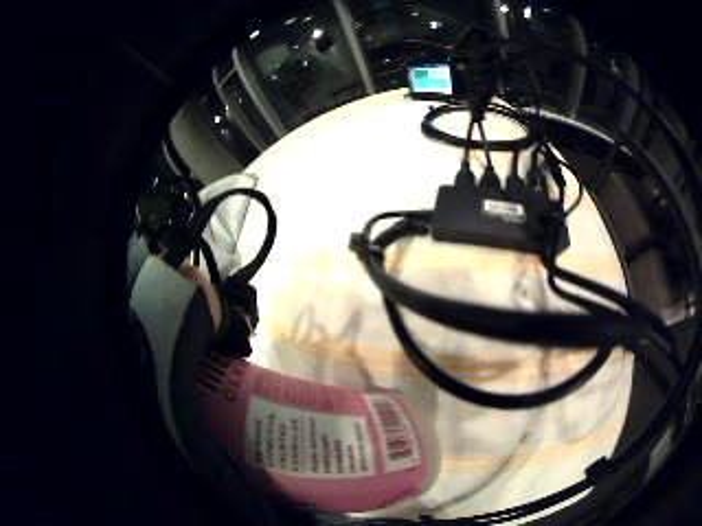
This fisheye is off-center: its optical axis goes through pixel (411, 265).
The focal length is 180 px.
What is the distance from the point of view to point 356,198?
0.18 metres

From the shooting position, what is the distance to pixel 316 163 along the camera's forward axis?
23.7 cm

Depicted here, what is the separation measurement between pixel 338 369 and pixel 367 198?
15.9 cm

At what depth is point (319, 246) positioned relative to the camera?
6.45 inches

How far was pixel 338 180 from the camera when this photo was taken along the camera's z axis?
19.8cm

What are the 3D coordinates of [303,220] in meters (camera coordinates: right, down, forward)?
(-0.129, -0.054, 0.187)

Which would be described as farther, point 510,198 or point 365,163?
point 365,163

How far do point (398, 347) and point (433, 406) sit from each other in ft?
0.16

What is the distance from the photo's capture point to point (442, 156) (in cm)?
17.2

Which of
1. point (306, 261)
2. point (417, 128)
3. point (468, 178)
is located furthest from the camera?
point (417, 128)

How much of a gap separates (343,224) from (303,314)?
94 millimetres

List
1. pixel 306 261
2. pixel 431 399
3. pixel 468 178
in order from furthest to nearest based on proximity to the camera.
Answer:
pixel 306 261, pixel 468 178, pixel 431 399

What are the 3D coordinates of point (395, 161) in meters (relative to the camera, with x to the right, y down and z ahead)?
(-0.018, -0.121, 0.186)

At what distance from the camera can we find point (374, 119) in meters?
0.26

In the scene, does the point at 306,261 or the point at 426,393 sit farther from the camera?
the point at 306,261

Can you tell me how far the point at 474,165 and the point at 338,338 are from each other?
0.20 meters

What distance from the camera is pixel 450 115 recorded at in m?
0.21

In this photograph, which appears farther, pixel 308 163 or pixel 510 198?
pixel 308 163

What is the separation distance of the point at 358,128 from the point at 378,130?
5.8 centimetres

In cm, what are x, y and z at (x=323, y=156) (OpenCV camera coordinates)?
(-14.7, -18.1, 24.0)

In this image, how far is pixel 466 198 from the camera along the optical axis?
0.386ft

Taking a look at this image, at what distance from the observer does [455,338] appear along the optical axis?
0.351ft

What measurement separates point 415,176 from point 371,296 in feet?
0.41
